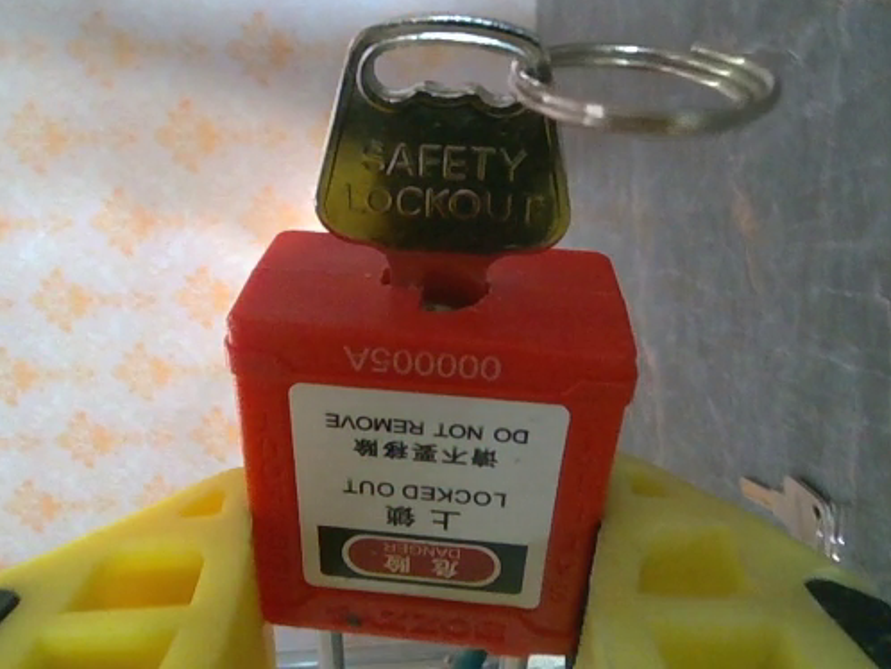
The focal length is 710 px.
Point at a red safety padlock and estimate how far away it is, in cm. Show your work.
Location: (435, 364)
Endpoints: (237, 303), (634, 356)
Size in pixels = √((634 − 237)² + (356 − 303)²) = 401 px
Real size ≈ 3.8 cm
Distance = focal length × real size / size in pixels = 710 × 3.8 / 401 = 6.7 cm
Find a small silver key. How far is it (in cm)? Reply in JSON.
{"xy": [809, 516], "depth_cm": 22.3}
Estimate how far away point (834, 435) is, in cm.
21.4
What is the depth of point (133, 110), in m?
0.570
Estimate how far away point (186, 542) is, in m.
0.071
